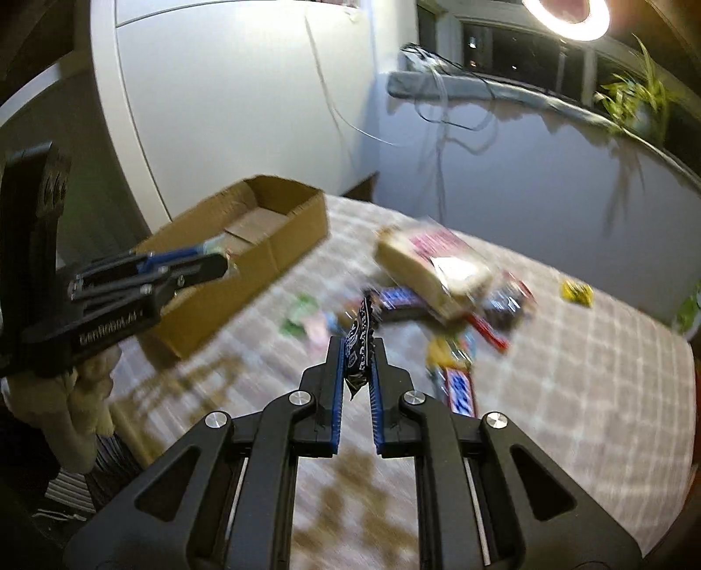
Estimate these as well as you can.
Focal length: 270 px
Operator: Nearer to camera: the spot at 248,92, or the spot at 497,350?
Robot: Should be the spot at 497,350.
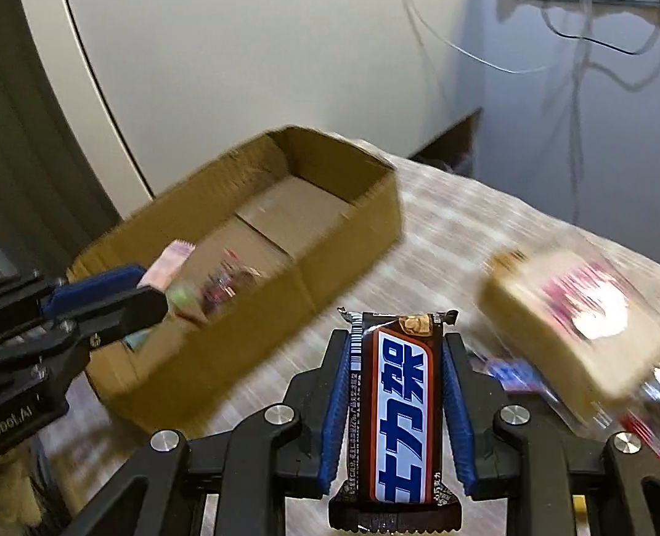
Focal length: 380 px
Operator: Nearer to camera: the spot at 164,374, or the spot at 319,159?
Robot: Should be the spot at 164,374.
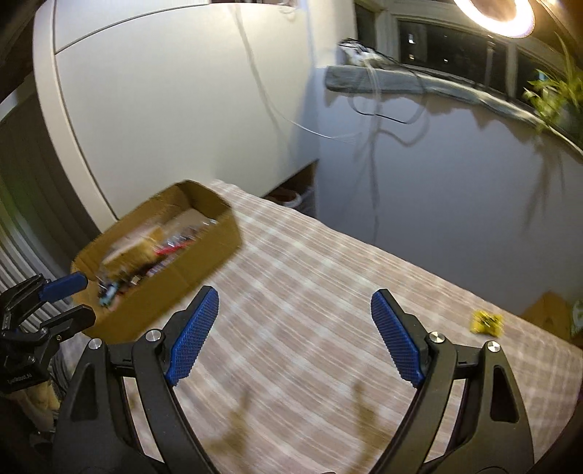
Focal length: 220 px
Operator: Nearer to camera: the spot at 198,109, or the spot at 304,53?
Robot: Should be the spot at 198,109.
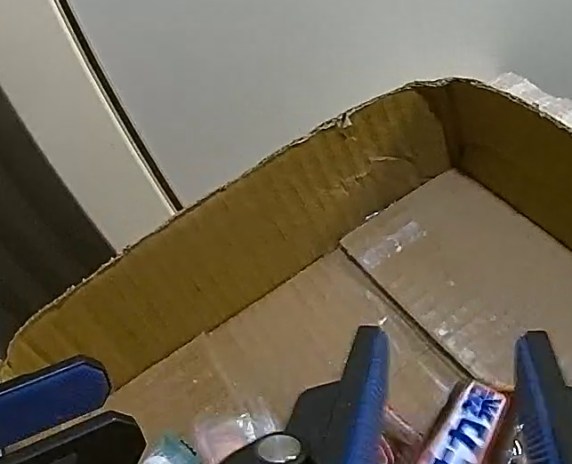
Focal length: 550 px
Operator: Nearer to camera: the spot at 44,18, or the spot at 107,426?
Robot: Should be the spot at 107,426.
